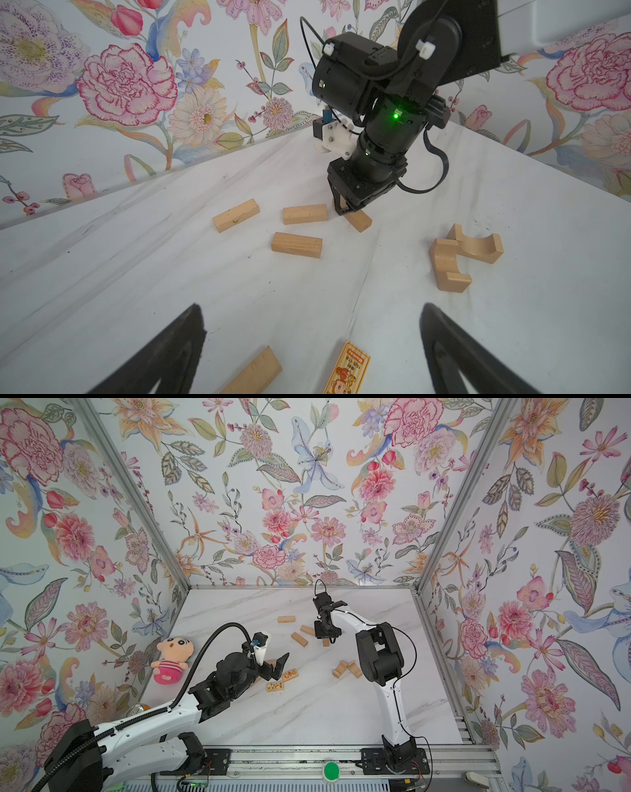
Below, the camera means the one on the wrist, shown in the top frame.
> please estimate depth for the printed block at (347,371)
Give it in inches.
8.9in.
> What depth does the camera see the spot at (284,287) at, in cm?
30.4cm.
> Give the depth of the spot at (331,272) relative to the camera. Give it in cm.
31.7cm.
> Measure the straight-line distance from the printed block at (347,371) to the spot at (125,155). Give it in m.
0.552m.
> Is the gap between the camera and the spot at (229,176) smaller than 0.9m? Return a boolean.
True
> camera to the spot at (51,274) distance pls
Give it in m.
0.326m.
